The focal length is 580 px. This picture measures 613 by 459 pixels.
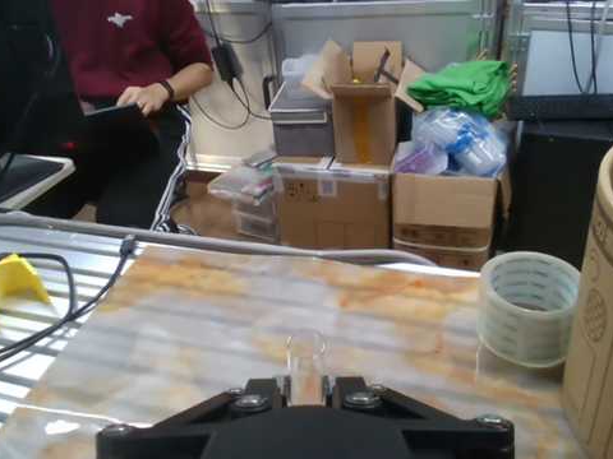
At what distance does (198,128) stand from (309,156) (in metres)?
0.723

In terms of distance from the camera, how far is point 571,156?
160.8cm

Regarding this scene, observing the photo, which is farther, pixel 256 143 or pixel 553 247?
pixel 256 143

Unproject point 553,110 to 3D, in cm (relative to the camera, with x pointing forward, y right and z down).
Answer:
(171.3, 73.7, -35.6)

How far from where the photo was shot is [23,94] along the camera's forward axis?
3.221 ft

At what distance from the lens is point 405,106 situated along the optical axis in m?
1.748

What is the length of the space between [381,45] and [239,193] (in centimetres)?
70.2

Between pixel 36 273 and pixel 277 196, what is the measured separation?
1298 mm

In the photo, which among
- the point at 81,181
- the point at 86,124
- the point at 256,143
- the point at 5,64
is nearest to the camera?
the point at 5,64

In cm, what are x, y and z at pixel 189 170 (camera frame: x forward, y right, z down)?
(254.3, -51.3, -26.1)

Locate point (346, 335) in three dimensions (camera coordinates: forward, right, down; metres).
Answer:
(0.574, 0.040, 0.106)

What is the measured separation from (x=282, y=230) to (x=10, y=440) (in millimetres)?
1513

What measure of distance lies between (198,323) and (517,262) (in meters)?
0.329

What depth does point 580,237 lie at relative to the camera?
172.5cm

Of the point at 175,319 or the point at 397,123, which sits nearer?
the point at 175,319

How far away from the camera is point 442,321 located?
1.905ft

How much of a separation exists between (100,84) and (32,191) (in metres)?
0.681

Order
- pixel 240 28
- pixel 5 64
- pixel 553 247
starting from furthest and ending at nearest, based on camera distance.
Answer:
pixel 240 28
pixel 553 247
pixel 5 64

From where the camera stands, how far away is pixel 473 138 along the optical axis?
1.609 meters

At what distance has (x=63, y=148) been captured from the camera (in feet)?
3.926

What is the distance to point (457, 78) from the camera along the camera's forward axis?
65.86 inches

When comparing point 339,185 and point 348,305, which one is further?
point 339,185

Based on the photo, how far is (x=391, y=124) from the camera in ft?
5.583
